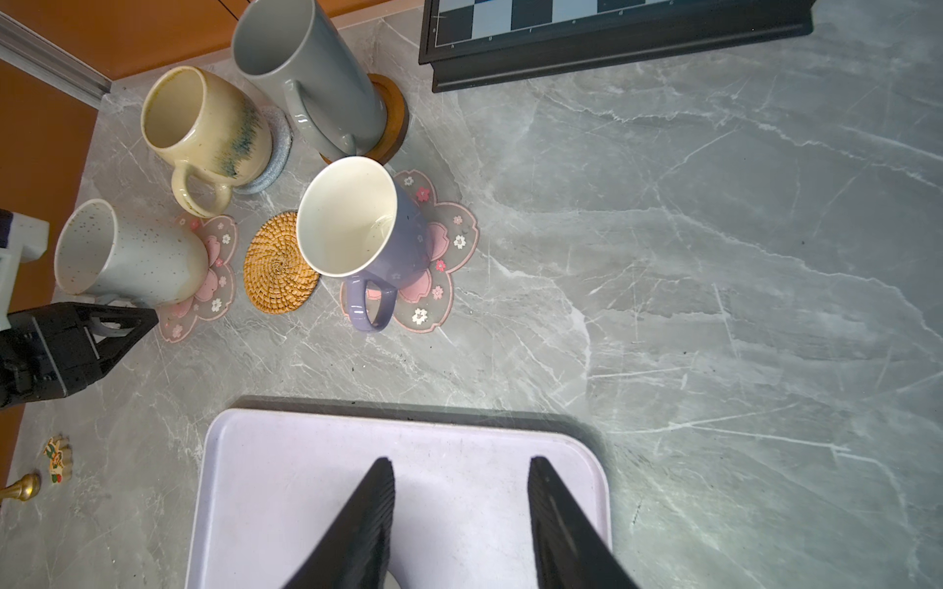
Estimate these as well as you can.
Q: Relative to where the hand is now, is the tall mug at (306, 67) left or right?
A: left
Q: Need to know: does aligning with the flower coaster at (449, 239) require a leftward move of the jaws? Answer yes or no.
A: yes
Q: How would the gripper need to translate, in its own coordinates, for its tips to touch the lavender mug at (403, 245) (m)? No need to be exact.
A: left 0.05 metres, up 0.00 metres, forward 0.17 metres
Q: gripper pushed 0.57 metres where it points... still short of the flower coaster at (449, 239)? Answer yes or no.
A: no
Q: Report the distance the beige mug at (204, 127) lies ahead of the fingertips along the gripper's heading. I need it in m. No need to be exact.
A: 0.27 metres
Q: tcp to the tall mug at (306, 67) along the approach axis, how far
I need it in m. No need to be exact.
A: 0.23 metres
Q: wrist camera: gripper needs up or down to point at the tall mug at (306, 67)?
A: up
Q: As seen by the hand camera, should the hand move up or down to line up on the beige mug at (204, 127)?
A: up
